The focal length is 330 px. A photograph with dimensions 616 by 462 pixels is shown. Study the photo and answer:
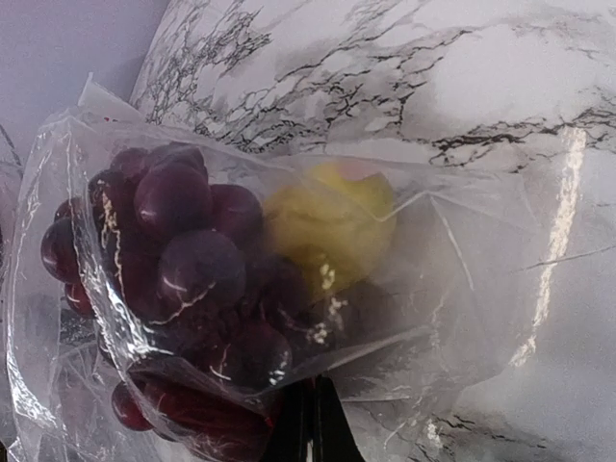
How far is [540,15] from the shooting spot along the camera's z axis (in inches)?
3.28

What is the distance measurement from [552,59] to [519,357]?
0.327 ft

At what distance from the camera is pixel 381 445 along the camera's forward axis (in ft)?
0.349

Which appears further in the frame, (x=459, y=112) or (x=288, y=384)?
(x=459, y=112)

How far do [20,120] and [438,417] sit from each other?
0.852 metres

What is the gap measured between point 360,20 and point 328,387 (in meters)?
0.170

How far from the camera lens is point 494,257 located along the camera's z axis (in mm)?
92

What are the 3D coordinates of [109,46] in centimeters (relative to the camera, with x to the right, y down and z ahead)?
(-45.2, -42.9, 61.6)

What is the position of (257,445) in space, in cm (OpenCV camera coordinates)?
(-1.2, 6.3, 8.1)

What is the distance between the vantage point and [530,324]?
8.0 centimetres

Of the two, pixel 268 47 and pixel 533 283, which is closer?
pixel 533 283

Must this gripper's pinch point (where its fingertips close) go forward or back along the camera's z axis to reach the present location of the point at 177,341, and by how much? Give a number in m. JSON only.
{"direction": "back", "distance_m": 0.019}

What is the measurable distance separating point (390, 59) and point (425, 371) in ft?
0.426

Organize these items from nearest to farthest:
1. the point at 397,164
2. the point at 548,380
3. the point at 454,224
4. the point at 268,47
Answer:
the point at 548,380
the point at 454,224
the point at 397,164
the point at 268,47

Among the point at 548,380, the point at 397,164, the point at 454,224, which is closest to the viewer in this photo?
the point at 548,380

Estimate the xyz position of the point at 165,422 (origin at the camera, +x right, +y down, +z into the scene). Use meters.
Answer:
(-0.038, 0.054, 0.077)

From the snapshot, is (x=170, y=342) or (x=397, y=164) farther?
(x=397, y=164)

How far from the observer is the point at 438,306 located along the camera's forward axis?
10.2 cm

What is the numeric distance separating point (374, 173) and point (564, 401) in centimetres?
10.3

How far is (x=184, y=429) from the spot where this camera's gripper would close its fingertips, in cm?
3.7

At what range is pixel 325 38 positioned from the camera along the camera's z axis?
0.170 meters

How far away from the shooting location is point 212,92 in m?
0.271

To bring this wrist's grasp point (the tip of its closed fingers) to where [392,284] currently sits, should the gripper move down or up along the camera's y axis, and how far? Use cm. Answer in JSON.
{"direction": "up", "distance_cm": 3.2}

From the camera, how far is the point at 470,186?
0.101m

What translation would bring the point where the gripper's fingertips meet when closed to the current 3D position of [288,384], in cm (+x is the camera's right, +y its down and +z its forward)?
(-0.4, -0.9, -0.9)

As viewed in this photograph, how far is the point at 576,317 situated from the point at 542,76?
7.9 cm

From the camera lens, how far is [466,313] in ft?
0.313
